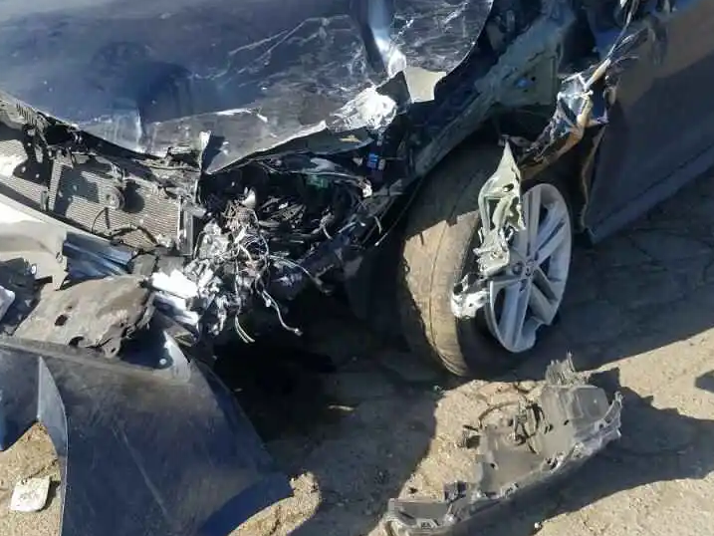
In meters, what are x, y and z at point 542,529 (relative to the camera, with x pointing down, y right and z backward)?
(0.70, 0.49, -2.93)

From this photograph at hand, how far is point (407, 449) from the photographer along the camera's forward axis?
3179 mm

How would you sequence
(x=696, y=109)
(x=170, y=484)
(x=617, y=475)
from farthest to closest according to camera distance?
(x=696, y=109), (x=617, y=475), (x=170, y=484)

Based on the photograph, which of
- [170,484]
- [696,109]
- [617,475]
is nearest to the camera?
[170,484]

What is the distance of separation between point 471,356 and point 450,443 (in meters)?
0.28

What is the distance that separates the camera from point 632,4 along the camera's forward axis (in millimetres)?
3396

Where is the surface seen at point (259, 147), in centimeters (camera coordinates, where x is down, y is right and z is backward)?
(-31, -25, -271)

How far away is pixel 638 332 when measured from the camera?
3818 mm

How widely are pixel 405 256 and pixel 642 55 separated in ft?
3.51

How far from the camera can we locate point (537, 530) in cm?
293

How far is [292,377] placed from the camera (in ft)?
11.2

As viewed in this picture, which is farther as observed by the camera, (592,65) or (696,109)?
(696,109)

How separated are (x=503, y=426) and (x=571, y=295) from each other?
0.97 m

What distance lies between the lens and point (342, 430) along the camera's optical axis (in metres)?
3.23

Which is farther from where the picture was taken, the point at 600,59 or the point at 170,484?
the point at 600,59

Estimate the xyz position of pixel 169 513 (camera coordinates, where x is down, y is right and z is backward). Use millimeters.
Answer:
(568, -434, -2496)

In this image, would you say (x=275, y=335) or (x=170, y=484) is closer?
(x=170, y=484)

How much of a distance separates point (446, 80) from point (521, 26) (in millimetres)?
328

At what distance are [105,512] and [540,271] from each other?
5.55ft

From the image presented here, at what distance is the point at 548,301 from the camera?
11.9 feet

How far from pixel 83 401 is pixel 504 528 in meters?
1.18

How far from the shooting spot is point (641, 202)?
154 inches

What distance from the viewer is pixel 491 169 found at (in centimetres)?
321
